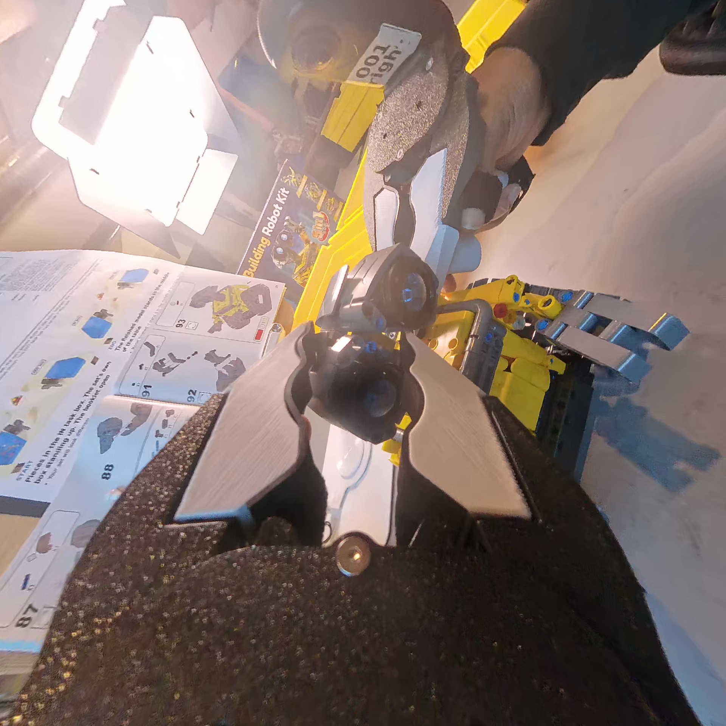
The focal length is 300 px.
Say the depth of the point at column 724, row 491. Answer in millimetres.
approx. 144 mm
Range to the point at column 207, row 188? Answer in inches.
approx. 24.6 in
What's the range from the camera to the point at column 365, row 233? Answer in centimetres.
approx. 50.4 cm
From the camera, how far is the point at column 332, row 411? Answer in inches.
approx. 4.7 in
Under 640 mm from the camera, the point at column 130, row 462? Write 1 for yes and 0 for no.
1
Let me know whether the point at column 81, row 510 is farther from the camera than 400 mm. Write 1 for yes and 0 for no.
0
